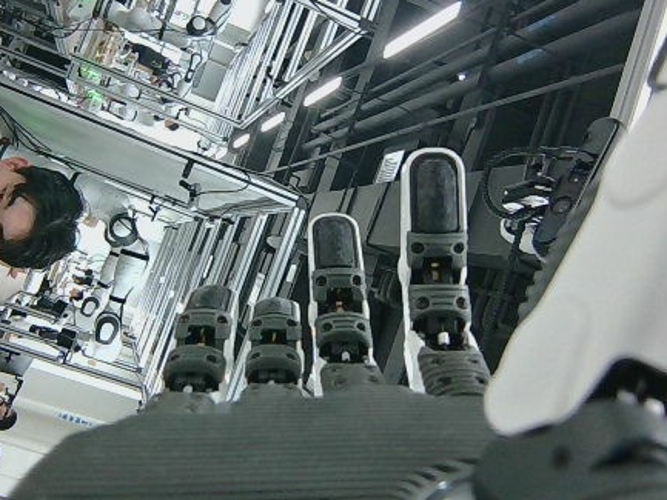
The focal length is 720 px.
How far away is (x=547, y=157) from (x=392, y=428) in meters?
0.393

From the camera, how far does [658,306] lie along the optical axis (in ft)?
0.353

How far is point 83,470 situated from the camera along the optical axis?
11.2 cm

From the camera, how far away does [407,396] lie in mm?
139

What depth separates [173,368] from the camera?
0.239 meters

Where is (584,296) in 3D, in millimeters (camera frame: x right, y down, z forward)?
(39, 7, 115)

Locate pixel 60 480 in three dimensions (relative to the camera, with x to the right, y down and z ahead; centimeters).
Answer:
(-4.2, 3.6, 11.1)

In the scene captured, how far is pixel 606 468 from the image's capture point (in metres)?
0.097

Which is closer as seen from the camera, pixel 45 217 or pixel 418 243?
pixel 418 243

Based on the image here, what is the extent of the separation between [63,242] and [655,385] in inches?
47.99

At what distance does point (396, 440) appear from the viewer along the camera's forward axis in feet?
0.404

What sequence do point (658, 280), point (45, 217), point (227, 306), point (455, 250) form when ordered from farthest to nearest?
point (45, 217) > point (227, 306) > point (455, 250) > point (658, 280)

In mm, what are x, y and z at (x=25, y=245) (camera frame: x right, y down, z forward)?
(-512, -7, 1161)

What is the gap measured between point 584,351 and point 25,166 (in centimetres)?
121.3

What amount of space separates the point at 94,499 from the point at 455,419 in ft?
0.206

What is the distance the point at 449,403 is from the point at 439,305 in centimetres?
6.5

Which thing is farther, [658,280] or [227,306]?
[227,306]

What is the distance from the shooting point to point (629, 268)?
0.362 ft

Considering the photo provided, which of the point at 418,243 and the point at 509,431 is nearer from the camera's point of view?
the point at 509,431

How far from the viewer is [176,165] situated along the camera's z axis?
2.282m

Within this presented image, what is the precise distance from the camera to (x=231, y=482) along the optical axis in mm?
111

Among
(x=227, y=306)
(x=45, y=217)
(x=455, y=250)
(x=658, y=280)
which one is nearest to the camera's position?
(x=658, y=280)
